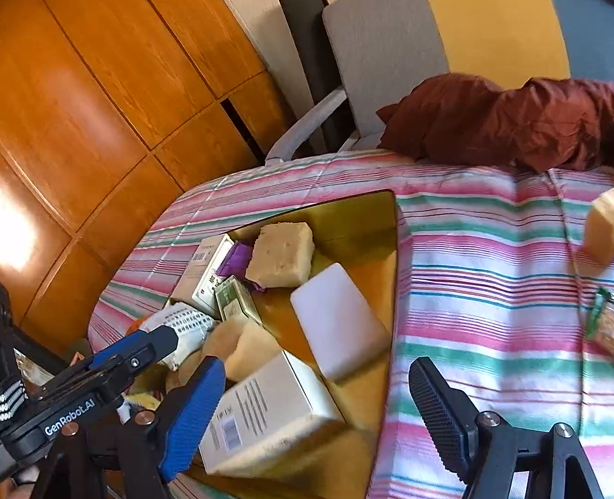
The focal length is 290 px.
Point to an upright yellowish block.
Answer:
(609, 220)

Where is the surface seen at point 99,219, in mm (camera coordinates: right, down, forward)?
(-658, -116, 729)

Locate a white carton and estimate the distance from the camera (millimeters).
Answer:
[271,411], 154 millimeters

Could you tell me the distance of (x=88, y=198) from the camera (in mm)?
694

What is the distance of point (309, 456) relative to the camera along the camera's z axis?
6.78 inches

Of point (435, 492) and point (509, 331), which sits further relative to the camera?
point (509, 331)

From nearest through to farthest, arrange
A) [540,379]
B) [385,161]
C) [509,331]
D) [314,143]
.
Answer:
[540,379]
[509,331]
[385,161]
[314,143]

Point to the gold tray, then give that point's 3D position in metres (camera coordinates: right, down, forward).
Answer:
(386, 254), at (0.079, 0.004, 0.276)

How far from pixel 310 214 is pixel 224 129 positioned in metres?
0.974

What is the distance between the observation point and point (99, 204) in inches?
28.69

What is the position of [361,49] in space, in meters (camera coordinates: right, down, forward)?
(0.167, -0.659, 0.751)

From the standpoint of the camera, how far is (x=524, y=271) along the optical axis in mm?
196

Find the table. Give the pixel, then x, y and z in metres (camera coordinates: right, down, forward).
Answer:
(479, 281), at (0.145, 0.024, 0.208)

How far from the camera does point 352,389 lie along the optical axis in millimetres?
198

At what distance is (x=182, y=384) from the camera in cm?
23.6

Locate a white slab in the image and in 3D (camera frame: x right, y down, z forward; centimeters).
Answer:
(336, 318), at (2.3, 5.4, 21.6)

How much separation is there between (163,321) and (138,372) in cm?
13.4

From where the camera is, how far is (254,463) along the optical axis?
0.479 ft

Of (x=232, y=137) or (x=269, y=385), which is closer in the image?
(x=269, y=385)

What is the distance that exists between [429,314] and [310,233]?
0.500 ft

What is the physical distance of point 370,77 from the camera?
80.0 centimetres

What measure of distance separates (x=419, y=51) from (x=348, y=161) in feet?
1.847
